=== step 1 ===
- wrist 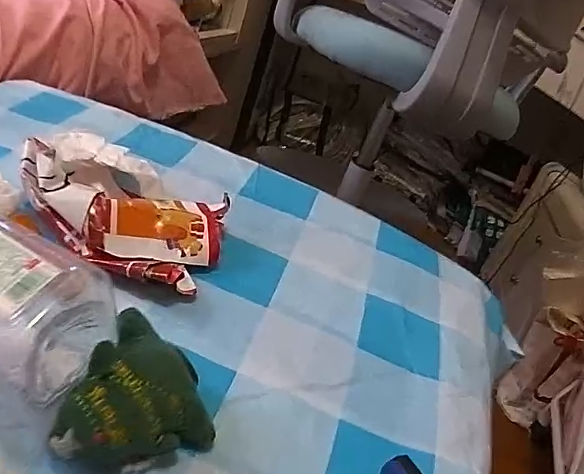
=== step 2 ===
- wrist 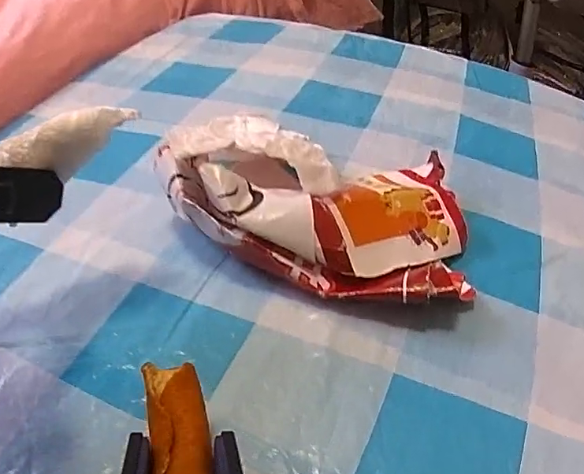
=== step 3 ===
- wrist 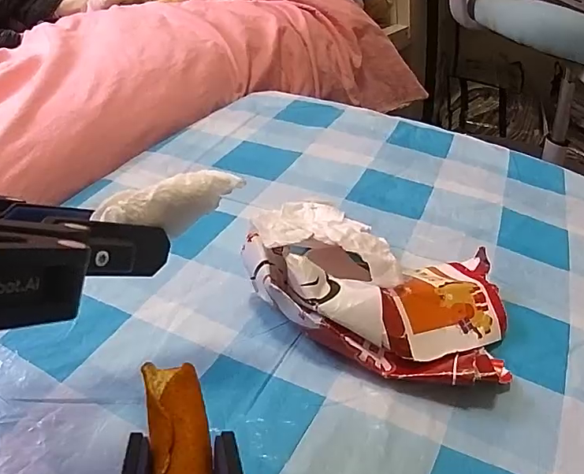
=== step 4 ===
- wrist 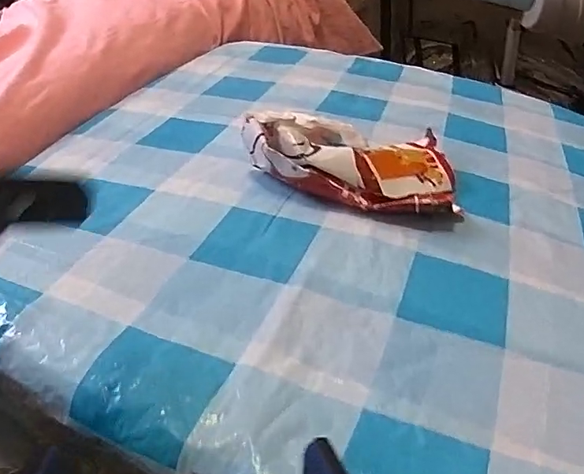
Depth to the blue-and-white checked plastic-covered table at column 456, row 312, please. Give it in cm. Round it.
23 cm.

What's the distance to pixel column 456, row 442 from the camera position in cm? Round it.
It's 17 cm away.

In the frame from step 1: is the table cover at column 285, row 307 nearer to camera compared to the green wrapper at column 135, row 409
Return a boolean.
false

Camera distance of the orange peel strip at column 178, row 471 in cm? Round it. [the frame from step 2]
About 10 cm from the camera.

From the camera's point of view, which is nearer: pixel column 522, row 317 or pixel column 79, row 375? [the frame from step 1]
Pixel column 79, row 375 is in front.

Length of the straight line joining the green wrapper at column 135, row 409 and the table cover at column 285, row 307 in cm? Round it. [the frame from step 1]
Somewhere around 13 cm.

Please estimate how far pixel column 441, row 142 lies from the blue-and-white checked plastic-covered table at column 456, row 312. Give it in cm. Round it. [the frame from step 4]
Somewhere around 19 cm.

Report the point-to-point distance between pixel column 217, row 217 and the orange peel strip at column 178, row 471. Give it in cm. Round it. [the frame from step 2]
Straight line: 11 cm.

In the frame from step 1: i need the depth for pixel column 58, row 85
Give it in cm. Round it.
I'd say 51 cm.

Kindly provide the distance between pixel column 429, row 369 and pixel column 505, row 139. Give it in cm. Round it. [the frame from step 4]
Around 27 cm.

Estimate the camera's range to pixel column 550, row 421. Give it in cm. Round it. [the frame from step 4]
It's roughly 17 cm from the lens.

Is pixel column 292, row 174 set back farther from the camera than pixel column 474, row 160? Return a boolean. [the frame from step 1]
false

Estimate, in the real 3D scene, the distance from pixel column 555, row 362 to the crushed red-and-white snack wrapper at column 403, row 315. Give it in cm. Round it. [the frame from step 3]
Around 9 cm, point to point.

